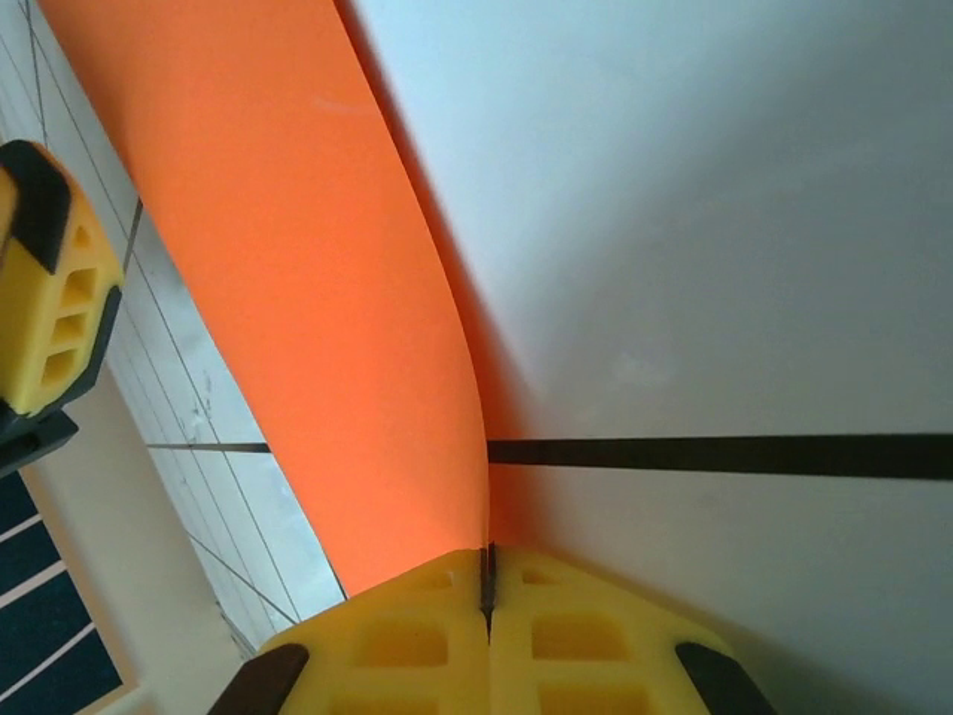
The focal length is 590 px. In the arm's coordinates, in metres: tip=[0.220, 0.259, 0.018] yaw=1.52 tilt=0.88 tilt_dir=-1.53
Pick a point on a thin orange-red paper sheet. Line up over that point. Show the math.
Thin orange-red paper sheet: at (236, 107)
Spot straight below the gripper: (523, 556)
Gap right in the image ≈ -0.068 m
Gap up in the image ≈ 0.064 m
Image right, in the arm's axes = (cos(yaw), sin(yaw)) = (cos(1.52), sin(1.52)) = (0.051, 0.999)
Image up, in the arm's axes = (-sin(yaw), cos(yaw)) = (-0.999, 0.051)
Move = gap right · image right + gap up · image up = -0.068 · (0.051, 0.999) + 0.064 · (-0.999, 0.051) = (-0.067, -0.065) m
Target = tip + move = (0.220, 0.259) + (-0.067, -0.065) = (0.153, 0.194) m
Distance to move = √((-0.067)² + (-0.065)²) = 0.093 m
Lined up to begin with (within 0.02 m)? 0.093 ≥ 0.02, so no
